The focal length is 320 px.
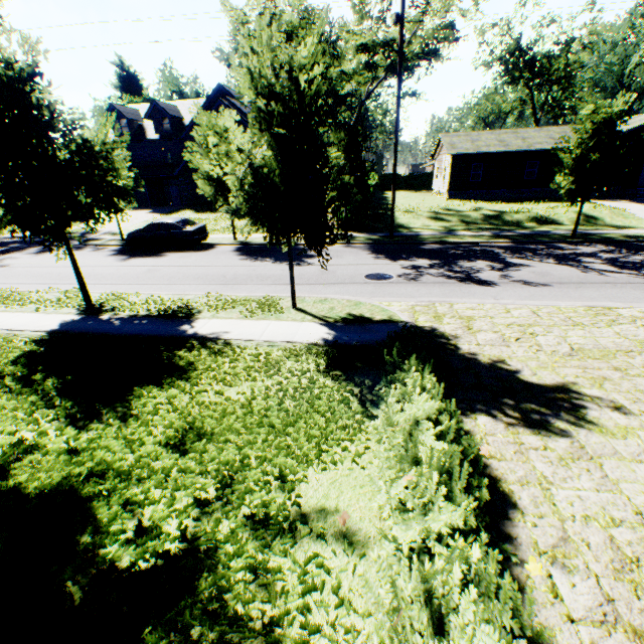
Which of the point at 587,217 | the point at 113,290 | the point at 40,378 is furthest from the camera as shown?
the point at 587,217

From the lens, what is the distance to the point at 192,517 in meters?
3.12

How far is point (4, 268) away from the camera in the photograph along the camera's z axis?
16266 millimetres

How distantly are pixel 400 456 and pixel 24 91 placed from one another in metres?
11.9

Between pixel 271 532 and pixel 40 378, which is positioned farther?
pixel 40 378

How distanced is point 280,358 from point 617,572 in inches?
215

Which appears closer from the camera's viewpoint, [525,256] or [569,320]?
[569,320]

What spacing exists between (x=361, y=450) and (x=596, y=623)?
2445 mm

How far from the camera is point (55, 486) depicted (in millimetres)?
3516

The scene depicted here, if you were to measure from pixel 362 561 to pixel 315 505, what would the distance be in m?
0.69

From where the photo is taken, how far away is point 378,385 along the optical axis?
538cm

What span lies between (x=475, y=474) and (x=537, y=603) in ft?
3.64

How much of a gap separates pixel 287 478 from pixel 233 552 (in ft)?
3.21

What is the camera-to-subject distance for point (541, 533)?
309cm

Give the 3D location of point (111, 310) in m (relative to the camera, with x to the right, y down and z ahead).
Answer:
(-6.52, -0.36, 9.95)

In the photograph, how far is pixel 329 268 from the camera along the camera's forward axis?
13.9 meters

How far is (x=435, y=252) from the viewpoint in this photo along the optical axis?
1585 cm

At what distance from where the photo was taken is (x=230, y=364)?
6699 mm

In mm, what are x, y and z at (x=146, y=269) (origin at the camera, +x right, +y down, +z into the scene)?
(-8150, -2452, 14945)

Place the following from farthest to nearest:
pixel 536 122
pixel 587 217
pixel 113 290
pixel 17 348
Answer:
1. pixel 536 122
2. pixel 587 217
3. pixel 113 290
4. pixel 17 348

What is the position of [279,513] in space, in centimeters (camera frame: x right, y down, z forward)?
(-43, 191, 320)

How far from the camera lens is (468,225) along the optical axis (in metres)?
22.1

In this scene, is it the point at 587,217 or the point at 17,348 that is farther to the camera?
the point at 587,217
